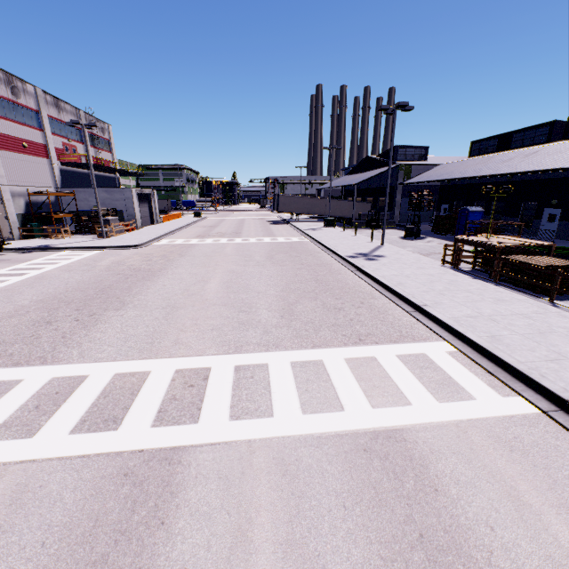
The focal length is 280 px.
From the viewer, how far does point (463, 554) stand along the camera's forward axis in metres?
3.33

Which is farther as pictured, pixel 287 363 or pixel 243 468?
pixel 287 363

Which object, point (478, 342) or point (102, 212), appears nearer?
point (478, 342)

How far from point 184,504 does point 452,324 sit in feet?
26.8

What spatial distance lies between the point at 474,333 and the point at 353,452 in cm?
560

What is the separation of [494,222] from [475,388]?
2335 centimetres

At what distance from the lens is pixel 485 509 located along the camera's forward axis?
380 cm

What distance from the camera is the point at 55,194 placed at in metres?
29.5

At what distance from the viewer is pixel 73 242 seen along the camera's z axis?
83.1ft

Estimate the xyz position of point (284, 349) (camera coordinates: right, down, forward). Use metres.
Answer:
(-0.01, 1.79, 7.81)

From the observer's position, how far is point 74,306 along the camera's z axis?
11.0 metres

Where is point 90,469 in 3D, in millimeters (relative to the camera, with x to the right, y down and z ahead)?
(-2993, 2856, 4383)

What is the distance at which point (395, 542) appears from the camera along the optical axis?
344 cm

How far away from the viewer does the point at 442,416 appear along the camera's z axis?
17.8ft

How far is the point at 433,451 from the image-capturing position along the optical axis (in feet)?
15.4

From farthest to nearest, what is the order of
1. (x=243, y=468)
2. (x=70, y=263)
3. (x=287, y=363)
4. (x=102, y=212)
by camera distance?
(x=102, y=212), (x=70, y=263), (x=287, y=363), (x=243, y=468)

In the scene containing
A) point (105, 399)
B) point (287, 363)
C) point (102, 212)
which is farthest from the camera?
point (102, 212)

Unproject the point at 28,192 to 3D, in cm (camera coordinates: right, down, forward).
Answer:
(-2537, -913, 2823)

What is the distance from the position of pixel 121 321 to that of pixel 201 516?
763cm

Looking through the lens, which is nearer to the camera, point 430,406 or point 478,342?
point 430,406

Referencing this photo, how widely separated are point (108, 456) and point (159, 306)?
6964mm

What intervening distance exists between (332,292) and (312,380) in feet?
20.9

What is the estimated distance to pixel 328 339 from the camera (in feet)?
27.5
